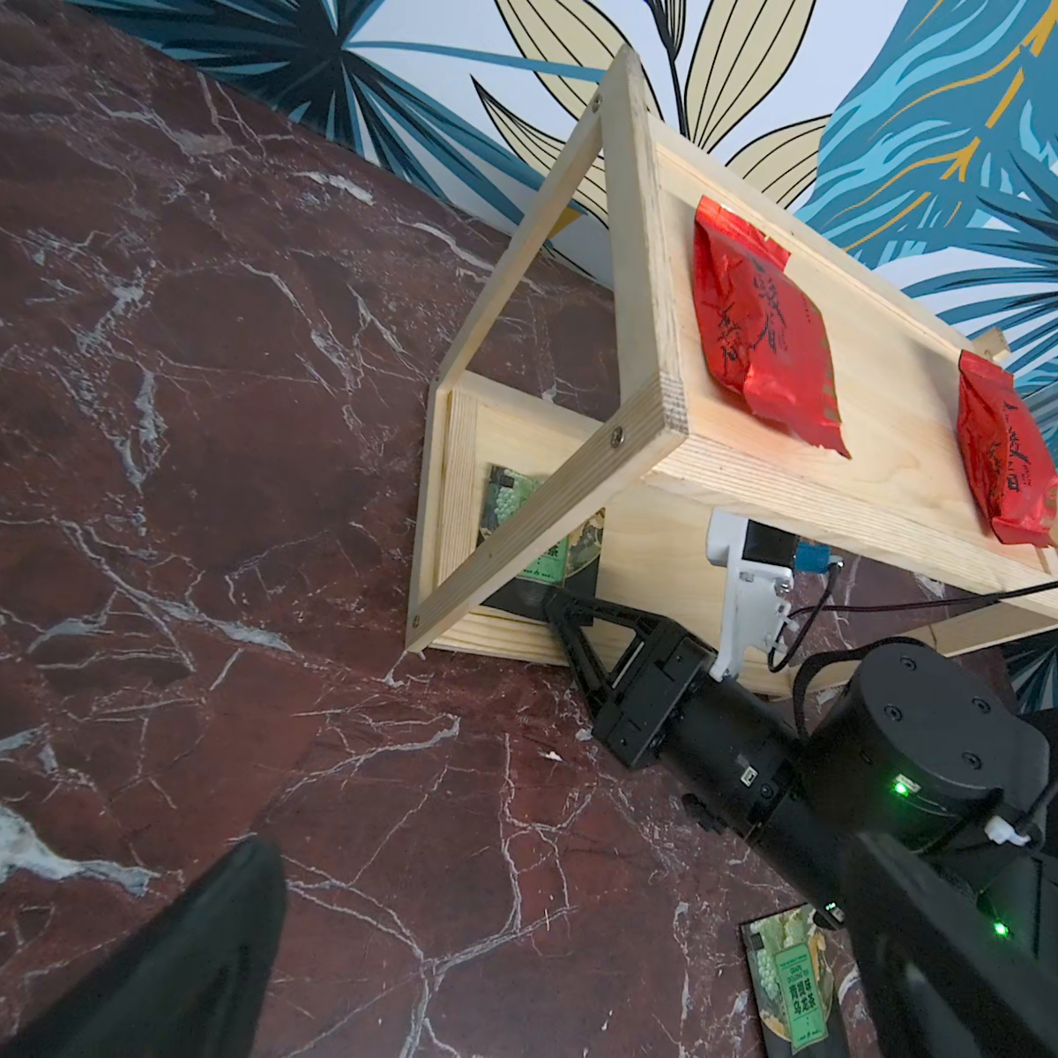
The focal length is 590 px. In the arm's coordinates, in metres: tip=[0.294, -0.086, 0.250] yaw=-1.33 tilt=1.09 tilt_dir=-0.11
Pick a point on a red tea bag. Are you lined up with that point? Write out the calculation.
Red tea bag: at (761, 324)
Where the gripper would land if lowered vertically: (273, 877)
Gap right in the picture ≈ 0.083 m
Gap up in the picture ≈ 0.160 m
Picture right, in the arm's axes = (cos(yaw), sin(yaw)) = (cos(-1.33), sin(-1.33)) = (0.238, -0.971)
Picture up, in the arm's axes = (-sin(yaw), cos(yaw)) = (0.971, 0.238)
Move = gap right * picture right + gap up * picture up = 0.083 * (0.238, -0.971) + 0.160 * (0.971, 0.238) = (0.175, -0.043) m
Goal = tip + move = (0.294, -0.086) + (0.175, -0.043) = (0.469, -0.129) m
Length of the move = sqrt(0.175^2 + (-0.043)^2) = 0.180 m
Lined up (within 0.02 m)? 0.180 >= 0.02, so no
